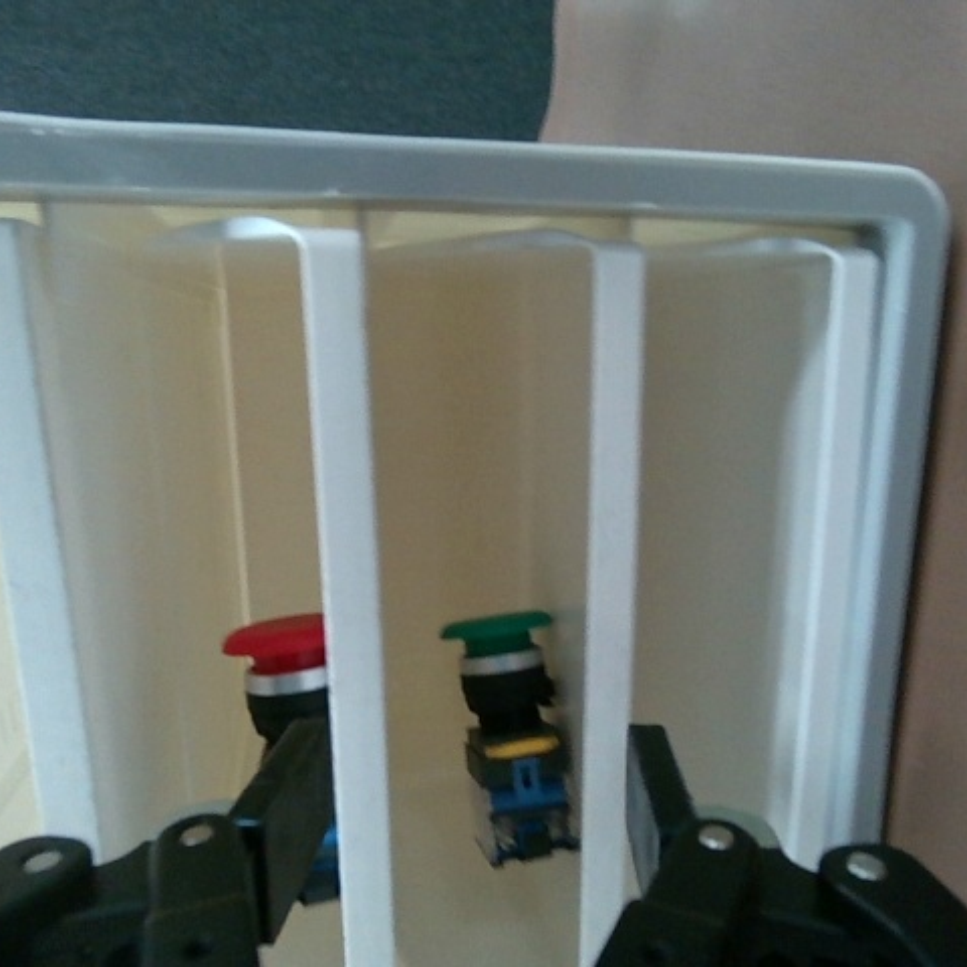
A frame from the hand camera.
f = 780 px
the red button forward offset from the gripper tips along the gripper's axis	8 cm
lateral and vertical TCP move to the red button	left: 7 cm and up: 1 cm
